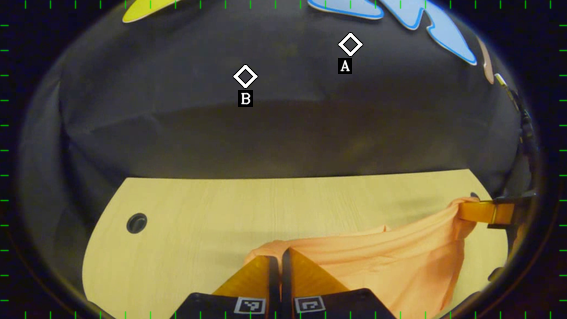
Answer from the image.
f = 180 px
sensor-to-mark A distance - 0.21m.
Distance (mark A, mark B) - 0.18m.
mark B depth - 0.24m.
